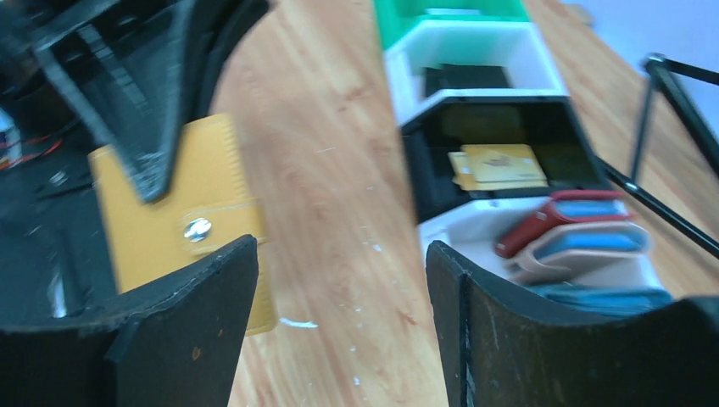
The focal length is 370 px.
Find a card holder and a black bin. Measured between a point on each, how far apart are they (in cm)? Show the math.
Card holder: pixel (143, 229), depth ~ 16.9 cm
Black bin: pixel (421, 182), depth ~ 37.1 cm
Offset across the image ~ 17.0 cm
Depth offset = 37.1 - 16.9 = 20.2 cm
Distance = sqrt(offset across the image**2 + depth offset**2) = sqrt(17.0**2 + 20.2**2) = 26.4 cm
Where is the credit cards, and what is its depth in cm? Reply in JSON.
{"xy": [496, 167], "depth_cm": 41.9}
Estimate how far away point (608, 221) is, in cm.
29.1
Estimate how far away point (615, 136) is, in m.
0.48
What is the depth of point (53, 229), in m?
0.35
